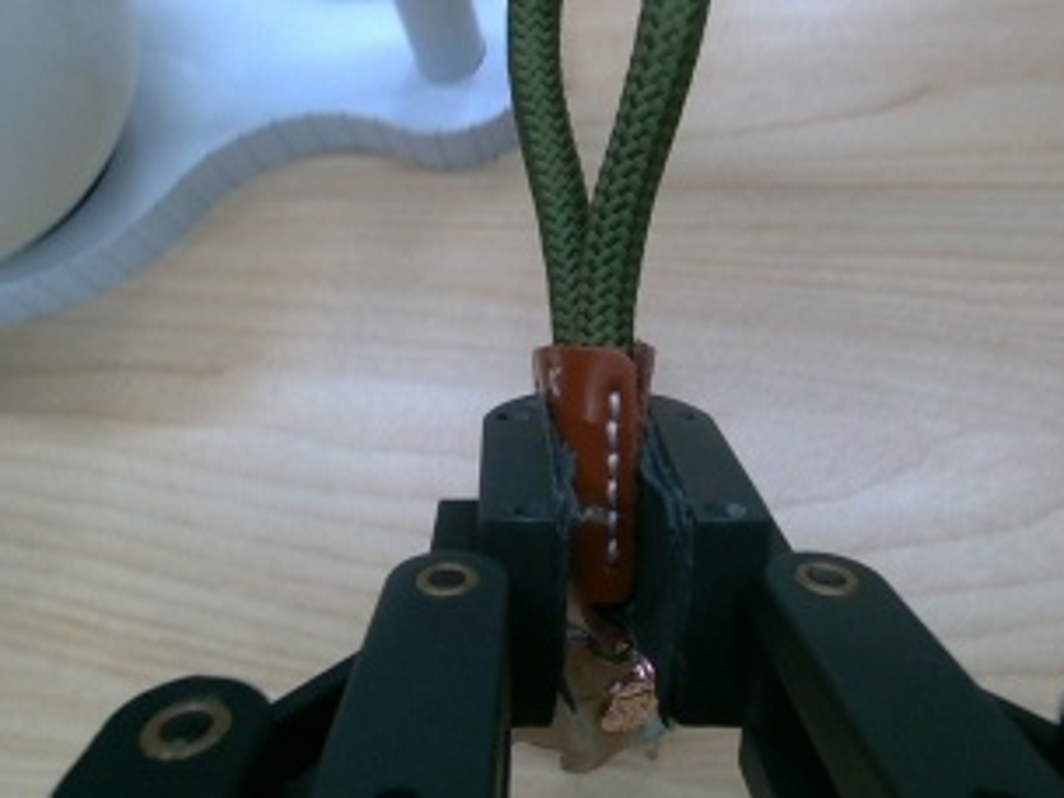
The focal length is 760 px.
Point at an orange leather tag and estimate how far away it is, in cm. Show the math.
Pixel: (589, 376)
Edges: (595, 348), (595, 603)
Span in pixels = 603 − 348 = 255 px
Physical span ≈ 3.0 cm
Distance = focal length × physical span ÷ span in pixels = 760 × 3.0 ÷ 255 = 8.9 cm
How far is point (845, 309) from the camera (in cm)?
19.0
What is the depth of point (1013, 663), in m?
0.162
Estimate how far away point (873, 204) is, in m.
0.197
